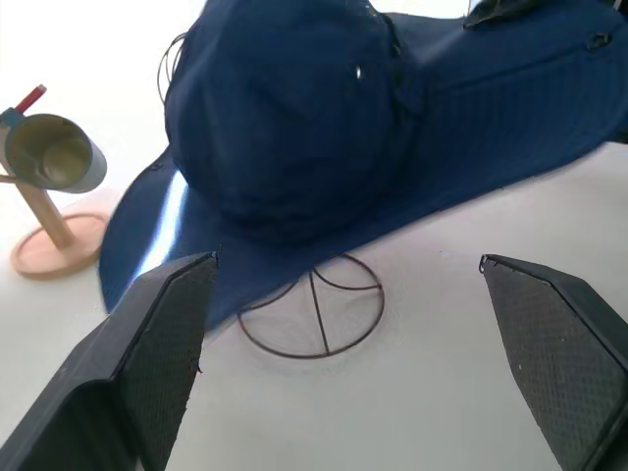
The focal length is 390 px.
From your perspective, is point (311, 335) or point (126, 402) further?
point (311, 335)

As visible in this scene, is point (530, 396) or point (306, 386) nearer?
point (530, 396)

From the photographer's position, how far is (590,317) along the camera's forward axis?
0.217 ft

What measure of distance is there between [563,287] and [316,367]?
31.5 cm

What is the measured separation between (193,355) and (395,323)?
33.2 centimetres

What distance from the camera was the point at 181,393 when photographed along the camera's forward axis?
7.7 centimetres

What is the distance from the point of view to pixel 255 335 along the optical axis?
0.40m

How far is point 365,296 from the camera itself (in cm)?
42.3

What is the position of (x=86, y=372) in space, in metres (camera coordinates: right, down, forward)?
(-0.034, 0.020, 0.057)

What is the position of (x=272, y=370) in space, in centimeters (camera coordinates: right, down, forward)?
(-4.0, 12.6, 36.6)

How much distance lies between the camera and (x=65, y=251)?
52.6 centimetres

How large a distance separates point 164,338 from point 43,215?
53.4 centimetres

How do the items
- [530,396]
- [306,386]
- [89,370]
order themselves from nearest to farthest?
[89,370], [530,396], [306,386]

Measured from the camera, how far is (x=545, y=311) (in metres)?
0.08

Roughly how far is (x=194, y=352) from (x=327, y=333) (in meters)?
0.32

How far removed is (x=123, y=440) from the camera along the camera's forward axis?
6.2 centimetres

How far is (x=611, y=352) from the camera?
2.42 inches

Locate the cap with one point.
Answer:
[294,118]
